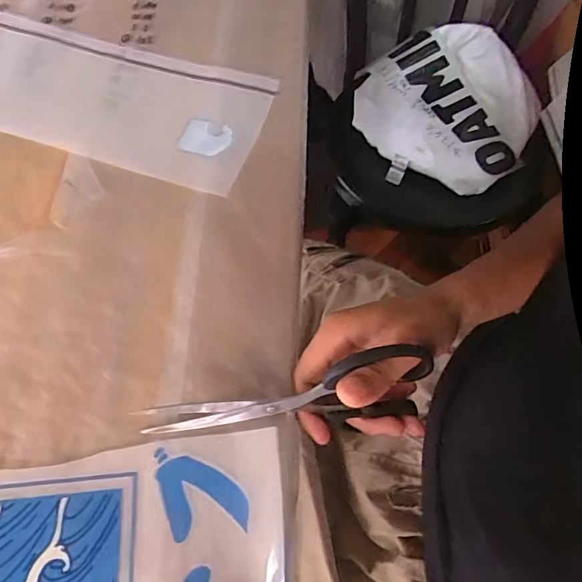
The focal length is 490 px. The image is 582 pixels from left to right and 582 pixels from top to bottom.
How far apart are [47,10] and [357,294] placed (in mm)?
457

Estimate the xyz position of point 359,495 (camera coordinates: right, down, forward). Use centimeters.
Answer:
(7.2, 21.6, 51.7)

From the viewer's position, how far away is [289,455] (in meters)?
0.306

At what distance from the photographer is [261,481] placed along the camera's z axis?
299mm

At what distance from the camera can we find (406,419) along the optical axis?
0.327 meters

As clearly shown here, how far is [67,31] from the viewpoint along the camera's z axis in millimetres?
476

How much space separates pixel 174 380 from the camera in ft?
1.084

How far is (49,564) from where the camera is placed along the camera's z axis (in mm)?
285

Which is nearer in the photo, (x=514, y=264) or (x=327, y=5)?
(x=514, y=264)

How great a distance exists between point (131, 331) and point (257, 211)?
131 millimetres

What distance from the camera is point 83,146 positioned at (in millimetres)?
415

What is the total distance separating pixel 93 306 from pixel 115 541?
0.156 metres

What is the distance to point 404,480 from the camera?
50.9cm

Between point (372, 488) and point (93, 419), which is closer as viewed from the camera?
point (93, 419)

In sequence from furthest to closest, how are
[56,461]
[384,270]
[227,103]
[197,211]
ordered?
[384,270]
[227,103]
[197,211]
[56,461]

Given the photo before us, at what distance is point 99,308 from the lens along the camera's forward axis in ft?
1.157

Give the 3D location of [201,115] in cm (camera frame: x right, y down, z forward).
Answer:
(-7.8, -15.3, 43.0)

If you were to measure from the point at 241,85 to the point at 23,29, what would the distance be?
0.755 feet

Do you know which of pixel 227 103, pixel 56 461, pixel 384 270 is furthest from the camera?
pixel 384 270

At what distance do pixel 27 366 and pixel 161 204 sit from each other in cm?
15.2

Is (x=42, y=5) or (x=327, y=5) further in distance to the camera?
(x=327, y=5)

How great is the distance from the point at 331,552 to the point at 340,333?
28.8 centimetres

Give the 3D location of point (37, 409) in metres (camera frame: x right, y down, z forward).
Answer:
(-0.168, 0.078, 0.324)
